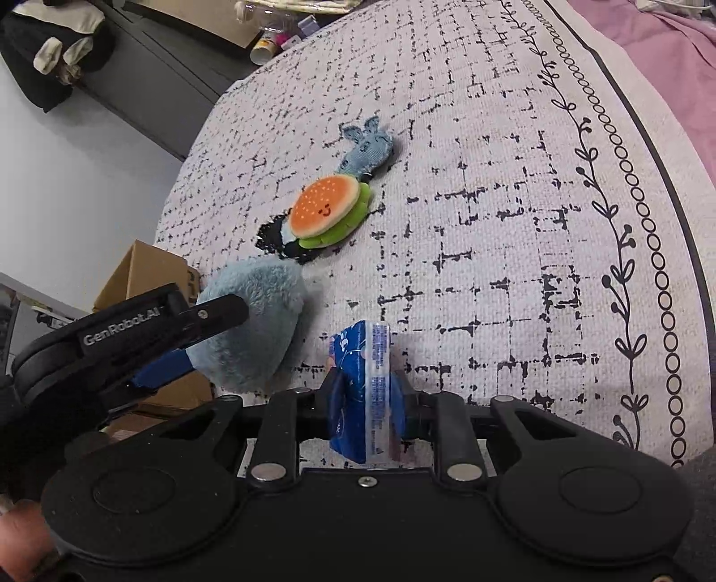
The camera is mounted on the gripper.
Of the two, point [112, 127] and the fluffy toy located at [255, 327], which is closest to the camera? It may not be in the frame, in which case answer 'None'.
the fluffy toy located at [255, 327]
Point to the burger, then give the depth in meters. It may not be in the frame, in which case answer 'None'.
[327, 211], 0.219 m
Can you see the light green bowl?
no
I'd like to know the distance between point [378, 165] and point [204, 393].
0.253 m
